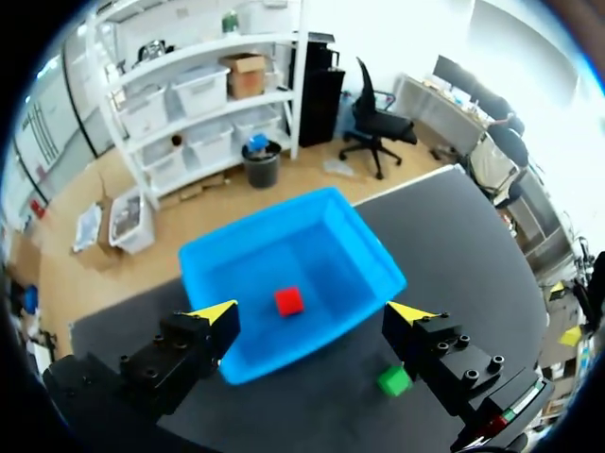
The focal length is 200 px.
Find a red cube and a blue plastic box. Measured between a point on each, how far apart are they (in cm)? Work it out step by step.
Red cube: pixel (290, 300), depth ≈ 22.9 cm
Blue plastic box: pixel (312, 227), depth ≈ 31.9 cm
Offset across the image ≈ 9.2 cm
Depth offset = 31.9 − 22.9 = 9.0 cm
Total distance = √(offset across the image² + depth offset²) = √(9.2² + 9.0²) = 12.9 cm
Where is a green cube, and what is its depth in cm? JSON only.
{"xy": [394, 380], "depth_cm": 18.5}
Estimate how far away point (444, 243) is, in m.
0.340
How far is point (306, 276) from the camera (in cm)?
27.8
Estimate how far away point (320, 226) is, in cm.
32.1
